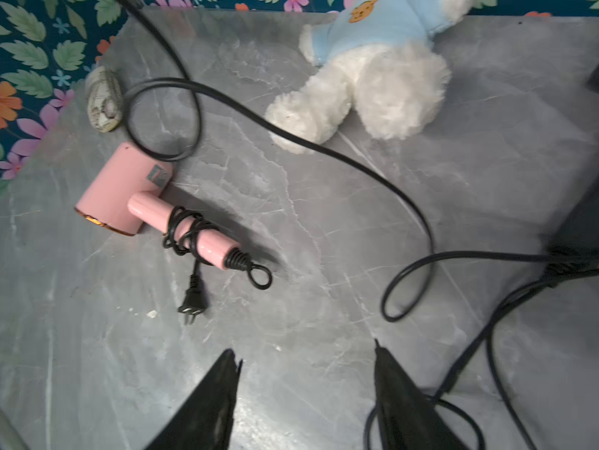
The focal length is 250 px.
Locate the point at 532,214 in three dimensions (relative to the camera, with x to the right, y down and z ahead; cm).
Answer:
(22.9, -1.0, 24.9)

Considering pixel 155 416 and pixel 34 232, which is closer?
pixel 155 416

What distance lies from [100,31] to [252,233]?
27.67 inches

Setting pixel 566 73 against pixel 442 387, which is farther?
pixel 566 73

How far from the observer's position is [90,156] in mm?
477

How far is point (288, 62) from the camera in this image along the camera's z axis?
0.415 m

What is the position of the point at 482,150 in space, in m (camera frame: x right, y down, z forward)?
(0.205, -0.078, 0.283)

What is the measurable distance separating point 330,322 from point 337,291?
31 mm

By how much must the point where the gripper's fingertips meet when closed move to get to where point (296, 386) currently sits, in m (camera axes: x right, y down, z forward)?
(-0.002, 0.102, 0.160)

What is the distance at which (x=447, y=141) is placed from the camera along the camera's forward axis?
0.973 ft

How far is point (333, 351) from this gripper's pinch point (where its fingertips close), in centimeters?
17.9

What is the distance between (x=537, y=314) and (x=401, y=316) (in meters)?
0.111

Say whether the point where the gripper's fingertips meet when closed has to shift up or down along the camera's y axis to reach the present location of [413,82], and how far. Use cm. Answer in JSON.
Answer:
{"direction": "up", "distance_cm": 14.7}

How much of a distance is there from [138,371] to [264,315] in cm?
17.2

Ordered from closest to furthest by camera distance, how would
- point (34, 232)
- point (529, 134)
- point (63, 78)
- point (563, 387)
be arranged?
point (563, 387), point (529, 134), point (34, 232), point (63, 78)

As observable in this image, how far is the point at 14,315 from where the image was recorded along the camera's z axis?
0.395 meters

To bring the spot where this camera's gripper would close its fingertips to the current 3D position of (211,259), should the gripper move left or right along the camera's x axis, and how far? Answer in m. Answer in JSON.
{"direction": "left", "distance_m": 0.100}

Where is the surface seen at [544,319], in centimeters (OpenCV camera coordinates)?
(21.1, 7.6, 22.1)

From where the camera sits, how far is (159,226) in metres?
0.316

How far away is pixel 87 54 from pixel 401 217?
81.9 centimetres

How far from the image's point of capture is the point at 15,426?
0.329m

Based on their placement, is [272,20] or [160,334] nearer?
[160,334]

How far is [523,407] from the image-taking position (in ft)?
0.681

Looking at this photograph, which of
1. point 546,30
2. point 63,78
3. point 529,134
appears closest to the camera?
point 529,134

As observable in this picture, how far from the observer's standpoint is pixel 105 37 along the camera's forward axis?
0.629 m

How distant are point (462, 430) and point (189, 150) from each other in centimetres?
45.9

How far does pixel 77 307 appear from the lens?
366 millimetres
